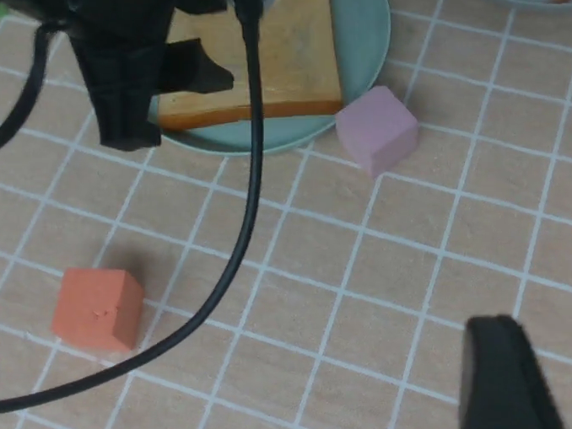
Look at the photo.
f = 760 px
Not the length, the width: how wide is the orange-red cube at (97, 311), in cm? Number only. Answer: 4.7
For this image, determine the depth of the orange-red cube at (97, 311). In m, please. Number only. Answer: 0.410
